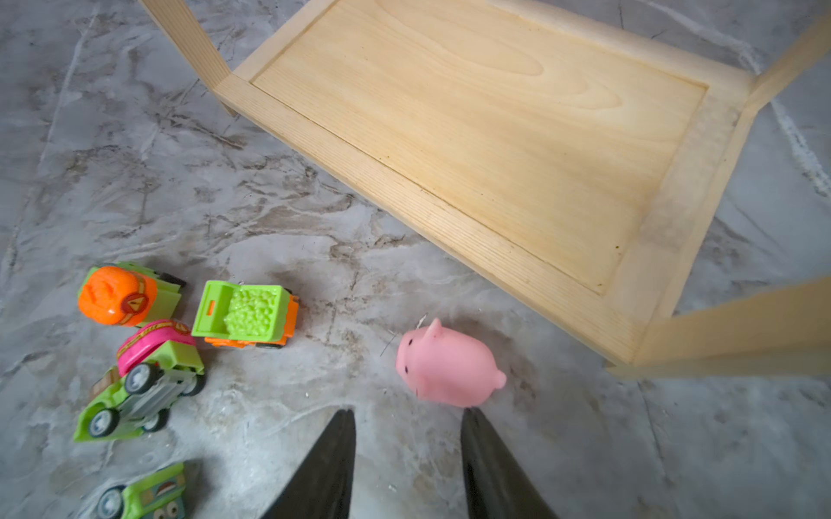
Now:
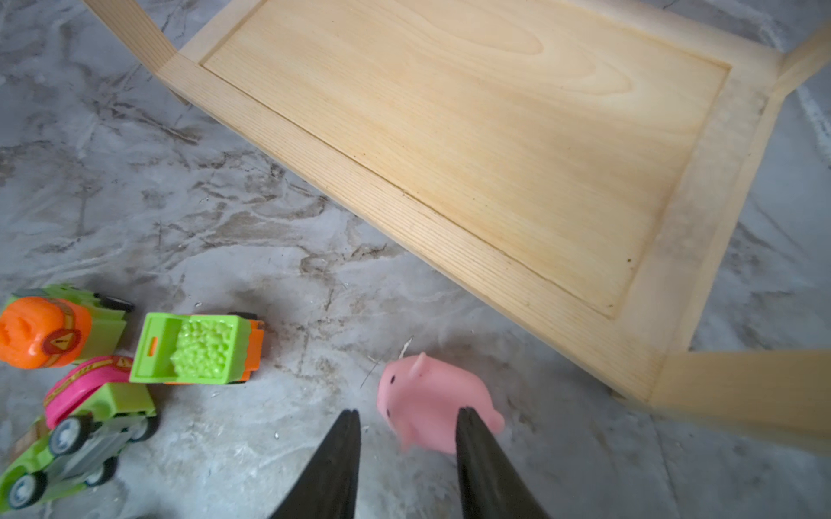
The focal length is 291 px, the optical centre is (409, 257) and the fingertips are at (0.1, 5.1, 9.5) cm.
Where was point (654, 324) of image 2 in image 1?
[638, 300]
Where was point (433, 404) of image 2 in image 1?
[445, 365]
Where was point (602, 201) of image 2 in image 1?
[594, 197]
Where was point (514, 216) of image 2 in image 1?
[517, 208]
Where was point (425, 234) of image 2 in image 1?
[439, 222]
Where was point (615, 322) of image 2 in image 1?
[604, 298]
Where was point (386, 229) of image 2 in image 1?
[406, 218]
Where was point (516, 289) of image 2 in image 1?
[518, 269]
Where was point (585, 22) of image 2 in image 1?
[580, 49]
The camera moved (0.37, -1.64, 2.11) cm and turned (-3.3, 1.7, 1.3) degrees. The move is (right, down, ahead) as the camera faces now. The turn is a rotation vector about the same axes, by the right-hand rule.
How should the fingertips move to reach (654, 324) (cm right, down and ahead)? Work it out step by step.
Same point in image 1: (638, 300)
Lens distortion: small
Without the rotation = (638, 300) rotated by (3.3, -1.7, -1.3) degrees = (624, 277)
Shift in y = 277 - 324 = -47 px
Pixels from centre = 277 - 257 = 20 px
Depth = (focal length * move down - pixels from centre * move ahead) / shift = (291 * (-1.64) - 20 * 2.11) / (-47) = (-477.24 - 42.2) / (-47) = -519.44 / (-47) = 11.1 cm
Right of the camera = (x - centre x) * depth / focal length = (654 - 409) * 11.1 / 291 = 9.3 cm
Down from the camera = (y - centre y) * depth / focal length = (324 - 257) * 11.1 / 291 = 2.6 cm
From the fingertips = (right, down, depth) - fingertips = (9.3, 2.6, 11.1) - (0.1, 5.1, 9.5) = (9.2, -2.5, 1.6) cm
Between the fingers? no
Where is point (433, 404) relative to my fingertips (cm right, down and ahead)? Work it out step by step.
Same point in image 1: (445, 365)
Lens distortion: small
Without the rotation = (445, 365) rotated by (3.3, -1.7, -1.3) degrees = (438, 345)
Shift in y = 345 - 404 = -59 px
Pixels from centre = 345 - 257 = 88 px
Depth = (focal length * move down - pixels from centre * move ahead) / shift = (291 * (-1.64) - 88 * 2.11) / (-59) = (-477.24 - 185.68) / (-59) = -662.92 / (-59) = 11.2 cm
Right of the camera ~ 0.9 cm
Down from the camera ~ 5.3 cm
From the fingertips = (right, down, depth) - fingertips = (0.9, 5.3, 11.2) - (0.1, 5.1, 9.5) = (0.8, 0.2, 1.7) cm
Between the fingers? maybe
